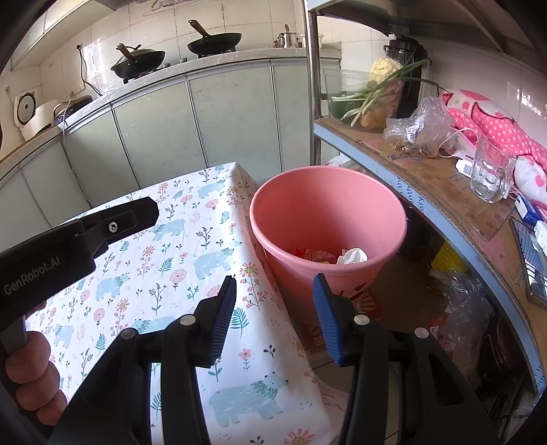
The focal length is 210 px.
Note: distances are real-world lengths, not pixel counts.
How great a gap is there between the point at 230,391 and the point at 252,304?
8.6 cm

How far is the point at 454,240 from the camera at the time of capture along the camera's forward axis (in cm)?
22.1

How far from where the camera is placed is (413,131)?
28.4 cm

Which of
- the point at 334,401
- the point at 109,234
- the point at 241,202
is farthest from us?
the point at 241,202

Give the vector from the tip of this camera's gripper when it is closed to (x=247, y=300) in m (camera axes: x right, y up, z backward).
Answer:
(-0.027, -0.034, -0.064)

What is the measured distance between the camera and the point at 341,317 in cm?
8.1

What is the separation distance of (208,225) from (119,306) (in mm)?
173

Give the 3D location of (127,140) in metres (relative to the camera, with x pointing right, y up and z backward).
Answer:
(-0.728, 0.424, -0.790)

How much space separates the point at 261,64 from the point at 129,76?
745 mm

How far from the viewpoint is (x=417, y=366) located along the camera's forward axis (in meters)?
0.047

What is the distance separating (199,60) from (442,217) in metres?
1.015

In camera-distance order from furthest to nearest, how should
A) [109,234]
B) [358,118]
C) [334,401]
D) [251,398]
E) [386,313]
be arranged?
[386,313], [358,118], [334,401], [251,398], [109,234]

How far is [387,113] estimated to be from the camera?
0.399 metres

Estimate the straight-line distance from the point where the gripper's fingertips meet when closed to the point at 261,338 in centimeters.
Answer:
7.0

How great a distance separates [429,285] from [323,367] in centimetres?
40.8

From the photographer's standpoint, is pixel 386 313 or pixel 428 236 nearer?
pixel 386 313

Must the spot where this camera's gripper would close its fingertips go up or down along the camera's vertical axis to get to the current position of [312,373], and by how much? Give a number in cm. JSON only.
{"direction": "down", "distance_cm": 8.7}

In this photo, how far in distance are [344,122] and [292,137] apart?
2.106 ft

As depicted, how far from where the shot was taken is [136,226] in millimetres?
103

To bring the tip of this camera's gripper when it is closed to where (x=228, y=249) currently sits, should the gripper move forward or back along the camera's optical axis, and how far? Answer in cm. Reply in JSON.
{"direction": "forward", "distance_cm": 12.5}

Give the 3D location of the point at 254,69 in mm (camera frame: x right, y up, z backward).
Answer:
(-94, 726, -775)

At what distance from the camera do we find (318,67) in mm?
453

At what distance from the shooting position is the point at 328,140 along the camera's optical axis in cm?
52.5

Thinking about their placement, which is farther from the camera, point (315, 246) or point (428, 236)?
point (428, 236)

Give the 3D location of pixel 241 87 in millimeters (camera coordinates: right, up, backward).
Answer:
(-154, 649, -821)

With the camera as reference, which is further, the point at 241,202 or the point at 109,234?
the point at 241,202

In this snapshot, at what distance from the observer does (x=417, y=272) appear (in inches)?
22.16
